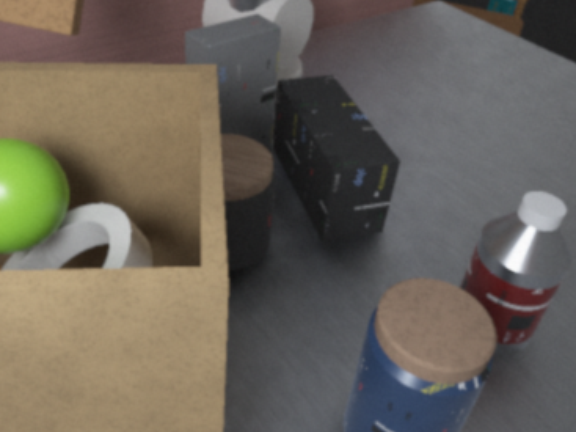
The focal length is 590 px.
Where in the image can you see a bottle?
(518, 269)

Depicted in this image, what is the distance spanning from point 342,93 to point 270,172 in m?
0.176

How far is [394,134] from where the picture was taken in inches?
29.89

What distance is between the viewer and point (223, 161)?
0.518 m

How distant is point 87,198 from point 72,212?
0.064 m

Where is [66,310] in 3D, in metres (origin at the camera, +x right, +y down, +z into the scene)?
(-0.094, 0.040, 0.252)

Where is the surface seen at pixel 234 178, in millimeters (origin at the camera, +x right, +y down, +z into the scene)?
(-45, -32, 501)

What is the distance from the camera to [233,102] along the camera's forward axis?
1.941 ft

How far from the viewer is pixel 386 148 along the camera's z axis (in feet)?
1.870

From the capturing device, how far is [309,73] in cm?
86.5

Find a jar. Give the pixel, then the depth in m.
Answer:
[418,379], 0.351 m

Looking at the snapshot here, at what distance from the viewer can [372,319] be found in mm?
384

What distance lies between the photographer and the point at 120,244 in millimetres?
345

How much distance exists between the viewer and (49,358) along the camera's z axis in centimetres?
27.2
